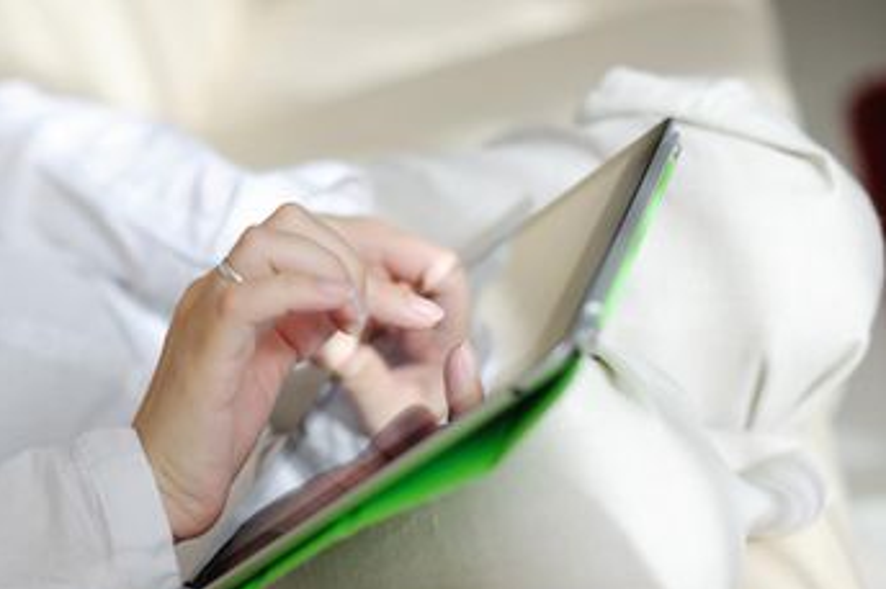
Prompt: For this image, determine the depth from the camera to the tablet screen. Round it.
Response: Roughly 102 centimetres.

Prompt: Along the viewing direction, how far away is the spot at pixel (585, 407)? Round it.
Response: I'd estimate 92 centimetres.

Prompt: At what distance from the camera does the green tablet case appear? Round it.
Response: I'd estimate 80 centimetres.

